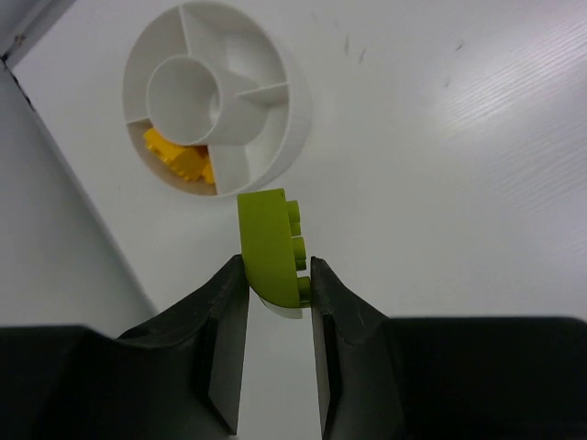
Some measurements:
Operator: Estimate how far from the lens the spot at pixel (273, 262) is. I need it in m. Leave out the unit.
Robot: 0.134
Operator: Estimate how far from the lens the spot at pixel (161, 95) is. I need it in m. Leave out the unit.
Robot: 0.273
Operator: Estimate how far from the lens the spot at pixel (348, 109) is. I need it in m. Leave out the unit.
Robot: 0.340
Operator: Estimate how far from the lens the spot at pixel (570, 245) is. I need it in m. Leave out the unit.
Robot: 0.312
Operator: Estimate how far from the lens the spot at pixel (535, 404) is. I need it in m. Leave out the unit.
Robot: 0.029
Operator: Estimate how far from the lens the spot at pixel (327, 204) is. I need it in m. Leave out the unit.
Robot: 0.364
